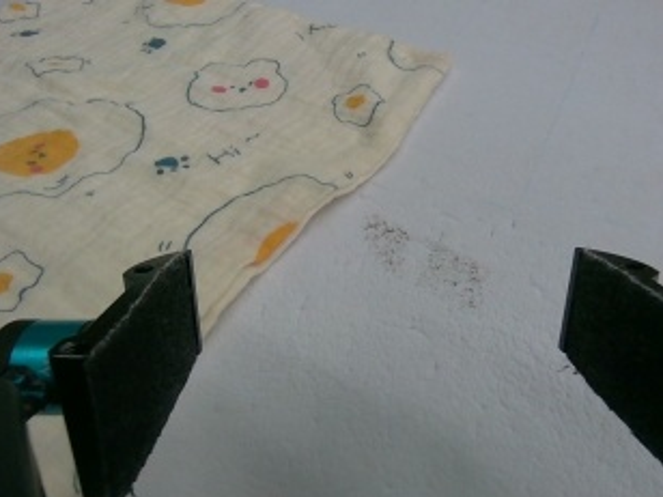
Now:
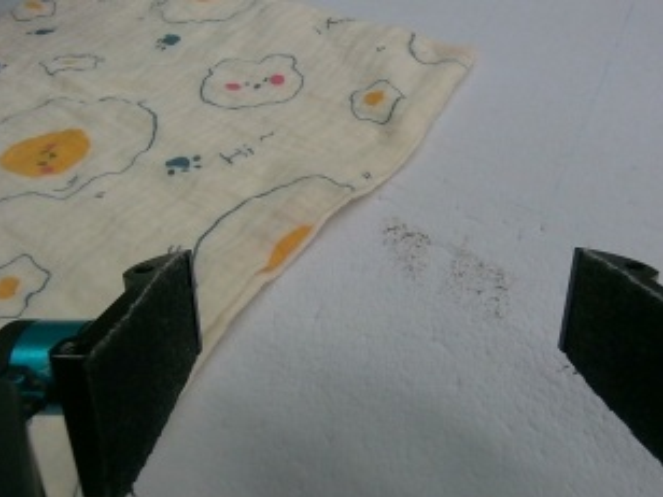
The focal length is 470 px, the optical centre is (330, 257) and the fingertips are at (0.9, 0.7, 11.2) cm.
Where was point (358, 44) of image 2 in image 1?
[340, 50]
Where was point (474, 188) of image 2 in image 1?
[450, 187]
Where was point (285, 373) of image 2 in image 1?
[273, 360]
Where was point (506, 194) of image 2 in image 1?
[480, 193]
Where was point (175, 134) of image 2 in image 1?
[163, 135]
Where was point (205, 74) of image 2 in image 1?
[191, 77]
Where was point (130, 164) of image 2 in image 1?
[119, 164]
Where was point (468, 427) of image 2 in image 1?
[444, 407]
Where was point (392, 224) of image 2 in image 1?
[373, 221]
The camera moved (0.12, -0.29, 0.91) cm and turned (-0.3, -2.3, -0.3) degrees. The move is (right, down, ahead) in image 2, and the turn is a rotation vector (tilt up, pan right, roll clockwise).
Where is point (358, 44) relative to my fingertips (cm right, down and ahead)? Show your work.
Same point in image 1: (340, 50)
Lens distortion: small
With the camera's turn undone = (340, 50) rotated by (0.3, 2.3, 0.3) degrees = (360, 47)
Parallax in y = 47 − 44 = 3 px, too small to triangulate
Depth ≈ 26.3 cm
Right of the camera = (x − centre x) × depth / focal length = (358 − 330) × 26.3 / 470 = 1.6 cm
Down from the camera = (y − centre y) × depth / focal length = (44 − 257) × 26.3 / 470 = -11.9 cm
From the fingertips = (right, down, depth) − fingertips = (1.6, -11.9, 26.3) − (0.9, 0.7, 11.2) = (0.7, -12.6, 15.1) cm
Would closing now pinch that exact spot? no
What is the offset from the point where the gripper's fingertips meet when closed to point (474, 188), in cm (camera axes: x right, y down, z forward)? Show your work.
Same point in image 1: (450, 187)
Lens distortion: small
With the camera's turn undone = (450, 187) rotated by (0.3, 2.3, 0.3) degrees = (471, 184)
Parallax in y = 184 − 188 = -4 px, too small to triangulate
Depth ≈ 18.7 cm
Right of the camera = (x − centre x) × depth / focal length = (474 − 330) × 18.7 / 470 = 5.7 cm
Down from the camera = (y − centre y) × depth / focal length = (188 − 257) × 18.7 / 470 = -2.7 cm
From the fingertips = (right, down, depth) − fingertips = (5.7, -2.7, 18.7) − (0.9, 0.7, 11.2) = (4.8, -3.4, 7.5) cm
Would closing now pinch that exact spot? no
